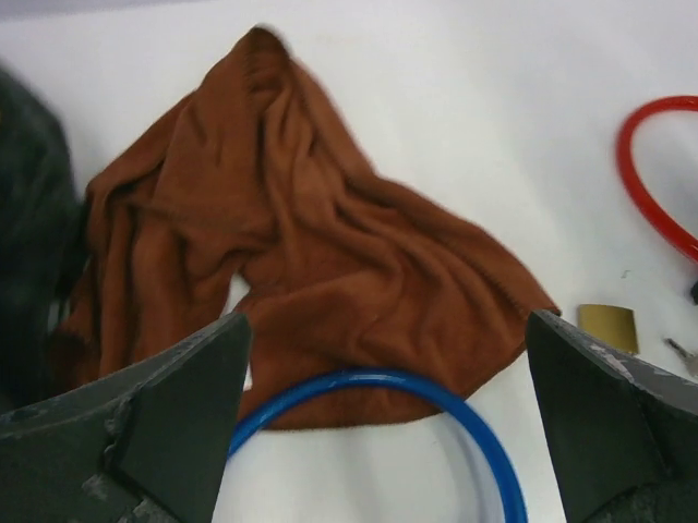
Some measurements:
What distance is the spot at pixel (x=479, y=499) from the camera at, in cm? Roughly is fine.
26 centimetres
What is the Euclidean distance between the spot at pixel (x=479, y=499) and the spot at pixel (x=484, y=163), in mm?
249 millimetres
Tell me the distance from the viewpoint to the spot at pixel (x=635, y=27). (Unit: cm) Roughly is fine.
47 centimetres
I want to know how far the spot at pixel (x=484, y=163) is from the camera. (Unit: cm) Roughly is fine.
38 centimetres
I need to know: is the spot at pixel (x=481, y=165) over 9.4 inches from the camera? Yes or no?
Yes
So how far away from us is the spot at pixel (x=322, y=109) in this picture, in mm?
384 millimetres
